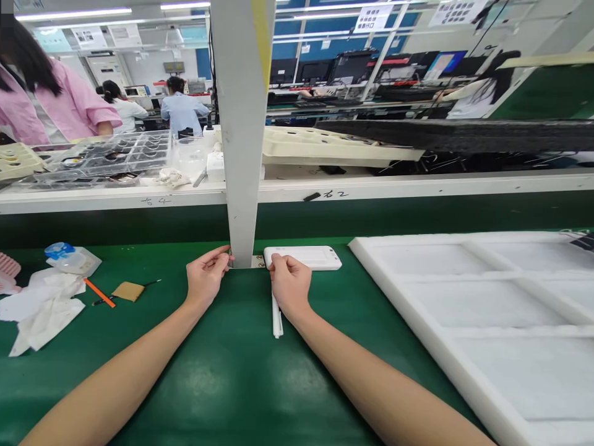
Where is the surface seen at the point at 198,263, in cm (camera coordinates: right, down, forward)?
(-16.9, 9.6, 31.0)

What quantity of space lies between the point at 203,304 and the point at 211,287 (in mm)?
37

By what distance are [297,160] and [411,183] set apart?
0.193 metres

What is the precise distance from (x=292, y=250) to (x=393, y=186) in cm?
22.7

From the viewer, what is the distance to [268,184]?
294 millimetres

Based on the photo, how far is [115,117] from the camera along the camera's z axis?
688 mm

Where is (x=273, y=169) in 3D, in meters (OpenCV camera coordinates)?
(-0.044, -0.132, 0.373)

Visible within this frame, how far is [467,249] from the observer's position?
0.571 m

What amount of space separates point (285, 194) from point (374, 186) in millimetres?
138

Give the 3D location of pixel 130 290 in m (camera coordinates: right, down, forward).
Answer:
(-0.313, 0.179, 0.295)

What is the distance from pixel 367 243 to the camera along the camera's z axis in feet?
1.649

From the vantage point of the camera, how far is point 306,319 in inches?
12.45

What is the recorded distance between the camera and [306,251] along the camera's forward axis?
0.452 m

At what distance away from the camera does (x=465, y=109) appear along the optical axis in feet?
9.636

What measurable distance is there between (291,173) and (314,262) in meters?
0.237

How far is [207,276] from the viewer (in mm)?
292

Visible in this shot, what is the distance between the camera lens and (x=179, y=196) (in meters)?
0.251

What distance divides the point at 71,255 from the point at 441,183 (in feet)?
2.160
